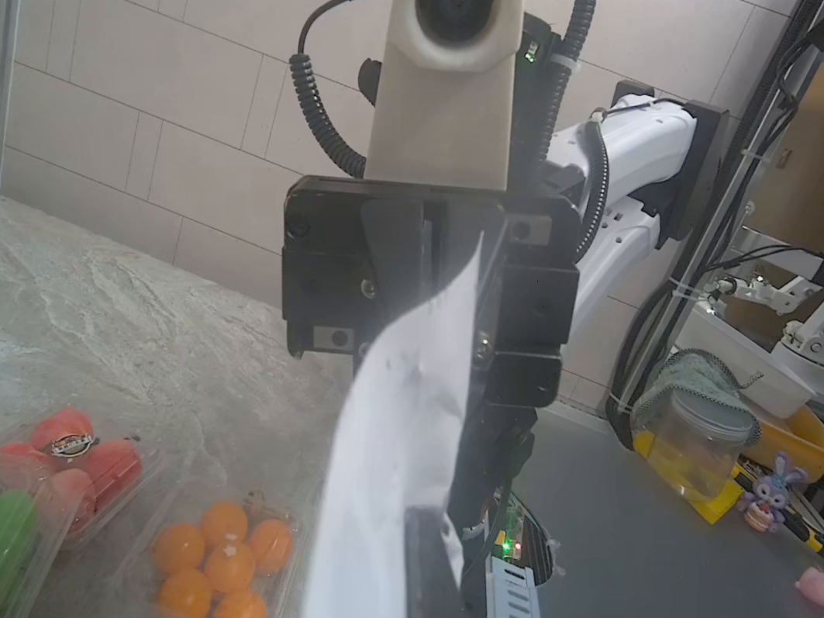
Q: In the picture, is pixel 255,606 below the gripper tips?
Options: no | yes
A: yes
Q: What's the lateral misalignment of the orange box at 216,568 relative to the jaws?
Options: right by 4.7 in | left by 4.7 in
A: left by 4.7 in
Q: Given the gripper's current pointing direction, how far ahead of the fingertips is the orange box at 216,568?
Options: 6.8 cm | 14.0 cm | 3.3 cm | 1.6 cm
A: 14.0 cm
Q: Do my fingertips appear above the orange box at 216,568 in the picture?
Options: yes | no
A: yes
